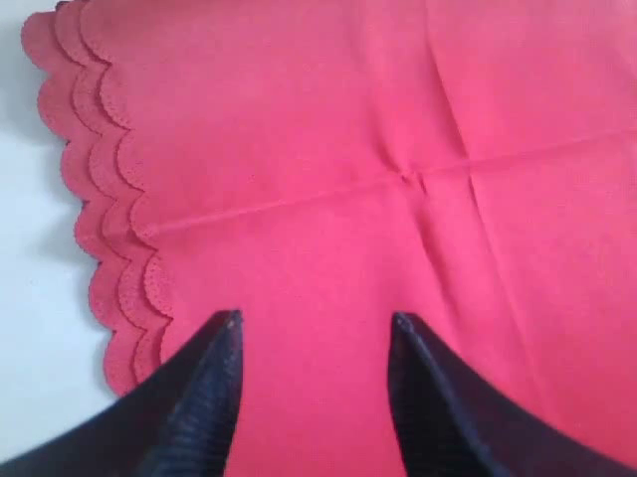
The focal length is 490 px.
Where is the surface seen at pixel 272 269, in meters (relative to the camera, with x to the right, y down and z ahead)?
(-0.026, 0.031, 0.285)

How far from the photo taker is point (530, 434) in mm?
69

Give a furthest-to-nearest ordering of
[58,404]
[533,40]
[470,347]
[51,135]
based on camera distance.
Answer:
[533,40] > [470,347] > [51,135] > [58,404]

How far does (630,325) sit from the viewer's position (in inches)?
13.12

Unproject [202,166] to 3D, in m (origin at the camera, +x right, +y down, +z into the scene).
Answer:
(-0.067, -0.030, 0.290)

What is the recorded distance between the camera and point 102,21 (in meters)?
0.294

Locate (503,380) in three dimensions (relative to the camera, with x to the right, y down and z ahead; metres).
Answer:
(0.114, 0.100, 0.302)

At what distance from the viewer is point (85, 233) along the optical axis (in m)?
0.263

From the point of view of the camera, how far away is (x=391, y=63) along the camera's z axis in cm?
33.8

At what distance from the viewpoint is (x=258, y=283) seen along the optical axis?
281 mm

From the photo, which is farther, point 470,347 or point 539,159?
point 539,159

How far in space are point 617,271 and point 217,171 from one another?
10.96 inches

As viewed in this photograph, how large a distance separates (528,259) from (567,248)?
3.3 cm

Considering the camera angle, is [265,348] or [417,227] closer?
[265,348]

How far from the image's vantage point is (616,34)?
1.273 ft

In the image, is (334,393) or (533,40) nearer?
(334,393)

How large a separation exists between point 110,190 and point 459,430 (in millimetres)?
248

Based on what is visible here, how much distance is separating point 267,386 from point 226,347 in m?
0.186

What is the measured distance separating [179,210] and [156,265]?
3.4cm

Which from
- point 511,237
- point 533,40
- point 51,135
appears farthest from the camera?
point 533,40

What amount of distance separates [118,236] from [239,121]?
0.098 m

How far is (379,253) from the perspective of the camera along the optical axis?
0.991ft

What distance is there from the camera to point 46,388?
0.248 m
